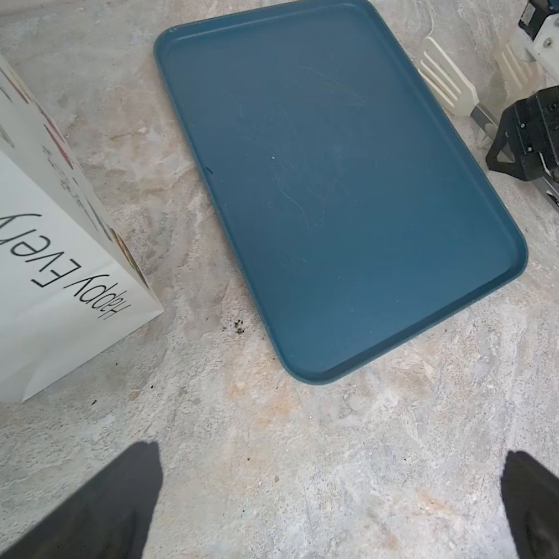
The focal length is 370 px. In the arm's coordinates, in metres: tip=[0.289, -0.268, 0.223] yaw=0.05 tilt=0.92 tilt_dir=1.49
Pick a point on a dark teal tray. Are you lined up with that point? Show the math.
Dark teal tray: at (374, 234)
Going straight down, the gripper lands at: (282, 444)
Offset right in the image ~ 0.080 m
Offset up in the image ~ 0.168 m
Image right, in the arm's axes = (cos(yaw), sin(yaw)) = (cos(0.05), sin(0.05)) = (0.999, 0.050)
Image up, in the arm's axes = (-sin(yaw), cos(yaw)) = (-0.050, 0.999)
Move = offset right * image right + offset up * image up = 0.080 * (0.999, 0.050) + 0.168 * (-0.050, 0.999) = (0.072, 0.172) m
New position = tip + move = (0.289, -0.268) + (0.072, 0.172) = (0.361, -0.096) m
Distance to move = sqrt(0.072**2 + 0.172**2) = 0.186 m
Lined up (within 0.02 m)? 0.186 >= 0.02, so no
